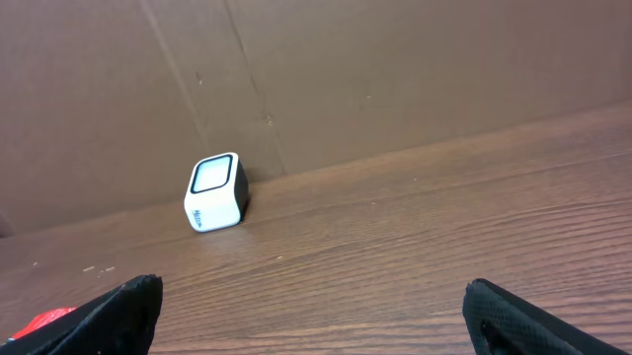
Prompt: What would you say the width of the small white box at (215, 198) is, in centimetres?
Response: That'd be about 11.1cm.

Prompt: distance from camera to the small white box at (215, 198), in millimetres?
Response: Roughly 522mm.

